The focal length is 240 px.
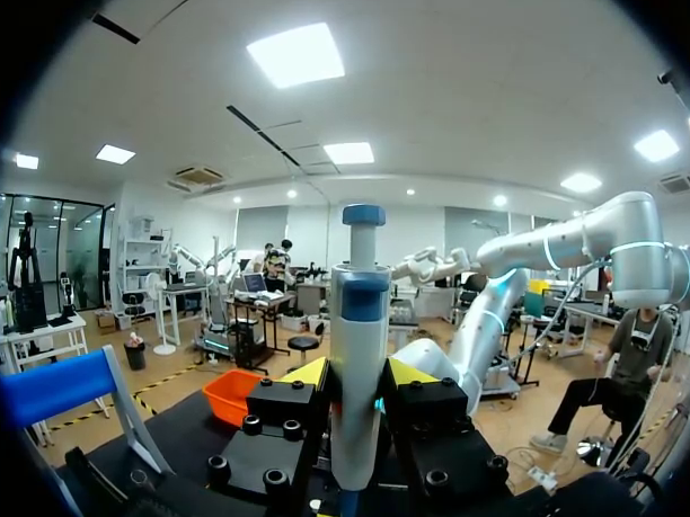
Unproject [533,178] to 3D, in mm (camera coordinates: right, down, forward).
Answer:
(2931, -1321, 2740)

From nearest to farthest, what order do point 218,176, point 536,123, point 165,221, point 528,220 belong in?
point 536,123
point 218,176
point 165,221
point 528,220

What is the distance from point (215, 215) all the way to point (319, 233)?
9.251 ft

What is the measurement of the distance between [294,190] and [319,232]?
1223 millimetres

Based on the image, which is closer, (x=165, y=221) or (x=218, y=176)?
(x=218, y=176)

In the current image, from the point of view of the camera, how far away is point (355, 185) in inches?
162.59

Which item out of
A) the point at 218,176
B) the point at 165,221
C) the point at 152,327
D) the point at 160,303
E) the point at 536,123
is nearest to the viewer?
the point at 536,123

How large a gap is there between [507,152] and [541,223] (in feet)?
12.176

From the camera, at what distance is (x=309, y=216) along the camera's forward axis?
5.447m

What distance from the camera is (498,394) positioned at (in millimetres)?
1618

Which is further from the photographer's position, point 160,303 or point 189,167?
point 189,167

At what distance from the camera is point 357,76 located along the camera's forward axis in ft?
4.935

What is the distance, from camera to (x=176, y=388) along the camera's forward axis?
1525 mm

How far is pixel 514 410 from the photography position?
1322mm

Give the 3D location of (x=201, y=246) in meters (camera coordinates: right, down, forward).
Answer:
(-3.462, -0.341, 5.025)

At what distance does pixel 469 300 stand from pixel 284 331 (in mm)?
2930

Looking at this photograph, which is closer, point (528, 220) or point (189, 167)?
point (189, 167)

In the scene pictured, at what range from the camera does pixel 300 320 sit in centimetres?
369.8

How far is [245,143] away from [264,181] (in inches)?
56.04

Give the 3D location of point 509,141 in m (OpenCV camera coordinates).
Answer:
(1.838, -1.379, 2.015)

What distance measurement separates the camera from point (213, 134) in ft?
7.430

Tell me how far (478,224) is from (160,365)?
3.605 m

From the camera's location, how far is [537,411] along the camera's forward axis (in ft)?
3.920
